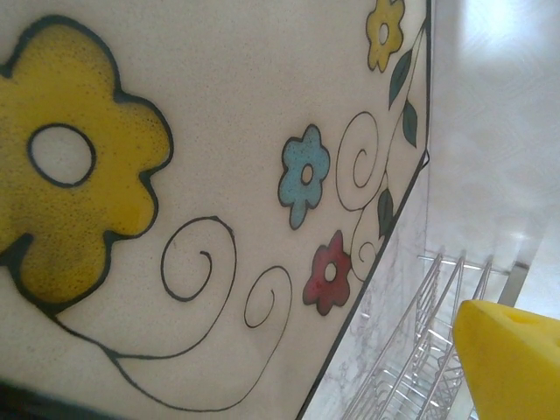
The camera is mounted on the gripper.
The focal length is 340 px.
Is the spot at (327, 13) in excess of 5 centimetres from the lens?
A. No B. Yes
B
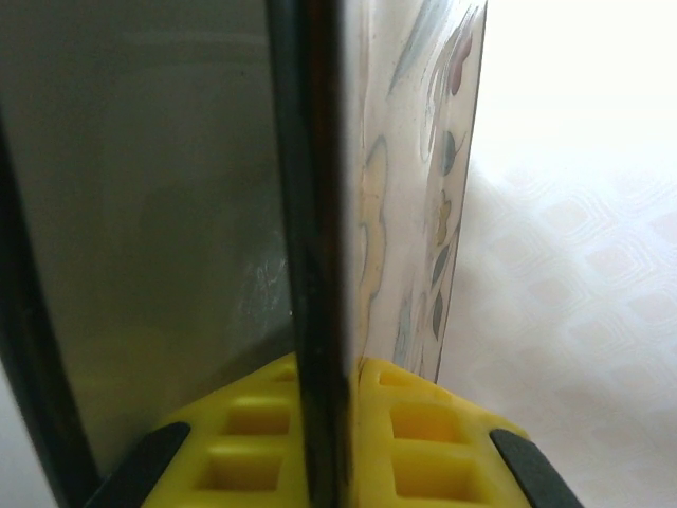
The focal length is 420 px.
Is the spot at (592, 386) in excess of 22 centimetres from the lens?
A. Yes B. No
A
